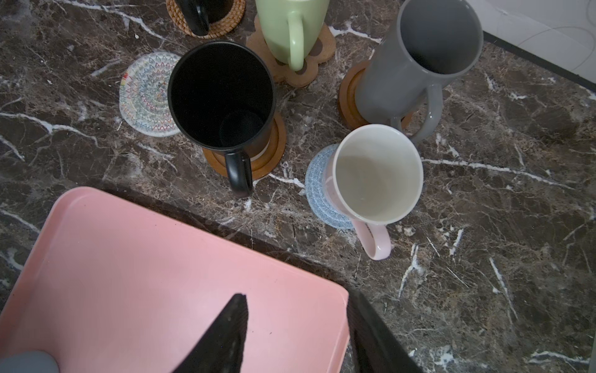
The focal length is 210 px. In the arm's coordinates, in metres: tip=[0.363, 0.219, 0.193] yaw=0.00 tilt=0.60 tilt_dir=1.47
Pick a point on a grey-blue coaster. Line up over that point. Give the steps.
Grey-blue coaster: at (323, 210)
Spot straight below the gripper: (286, 245)
Offset right in the picture: about 0.049 m
Offset up in the picture: about 0.043 m
Picture right, in the arm's axes = (cos(yaw), sin(yaw)) = (cos(0.00), sin(0.00)) = (1.000, 0.000)
Picture up, in the arm's axes = (-sin(yaw), cos(yaw)) = (0.000, 1.000)
Move = offset right * picture right + offset up * picture up = 0.049 * (1.000, 0.000) + 0.043 * (0.000, 1.000) = (0.049, 0.043) m
Goal = tip + move = (0.363, 0.219) + (0.049, 0.043) = (0.412, 0.262) m
Length of the move = sqrt(0.049^2 + 0.043^2) = 0.065 m
Lined up already (within 0.02 m)? 0.065 >= 0.02, so no
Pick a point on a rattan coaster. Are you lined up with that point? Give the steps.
Rattan coaster: at (220, 27)
Spot straight below the gripper: (286, 245)
Offset right in the picture: about -0.093 m
Offset up in the picture: about 0.281 m
Picture right, in the arm's axes = (cos(yaw), sin(yaw)) = (cos(0.00), sin(0.00)) = (1.000, 0.000)
Picture up, in the arm's axes = (-sin(yaw), cos(yaw)) = (0.000, 1.000)
Move = offset right * picture right + offset up * picture up = -0.093 * (1.000, 0.000) + 0.281 * (0.000, 1.000) = (-0.093, 0.281) m
Goal = tip + move = (0.363, 0.219) + (-0.093, 0.281) = (0.270, 0.500) m
Length of the move = sqrt((-0.093)^2 + 0.281^2) = 0.296 m
Lined up (within 0.02 m)? 0.296 >= 0.02, so no
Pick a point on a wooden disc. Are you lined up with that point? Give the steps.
Wooden disc: at (264, 165)
Spot straight below the gripper: (286, 245)
Offset right in the picture: about -0.029 m
Offset up in the picture: about 0.098 m
Picture right, in the arm's axes = (cos(yaw), sin(yaw)) = (cos(0.00), sin(0.00)) = (1.000, 0.000)
Picture up, in the arm's axes = (-sin(yaw), cos(yaw)) = (0.000, 1.000)
Move = offset right * picture right + offset up * picture up = -0.029 * (1.000, 0.000) + 0.098 * (0.000, 1.000) = (-0.029, 0.098) m
Goal = tip + move = (0.363, 0.219) + (-0.029, 0.098) = (0.334, 0.317) m
Length of the move = sqrt((-0.029)^2 + 0.098^2) = 0.102 m
Lined up (within 0.02 m)? 0.102 >= 0.02, so no
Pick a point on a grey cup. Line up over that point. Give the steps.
Grey cup: at (429, 49)
Spot straight below the gripper: (286, 245)
Offset right in the picture: about 0.154 m
Offset up in the picture: about 0.204 m
Picture right, in the arm's axes = (cos(yaw), sin(yaw)) = (cos(0.00), sin(0.00)) = (1.000, 0.000)
Picture up, in the arm's axes = (-sin(yaw), cos(yaw)) = (0.000, 1.000)
Move = offset right * picture right + offset up * picture up = 0.154 * (1.000, 0.000) + 0.204 * (0.000, 1.000) = (0.154, 0.204) m
Goal = tip + move = (0.363, 0.219) + (0.154, 0.204) = (0.517, 0.423) m
Length of the move = sqrt(0.154^2 + 0.204^2) = 0.256 m
Lined up already (within 0.02 m)? 0.256 >= 0.02, so no
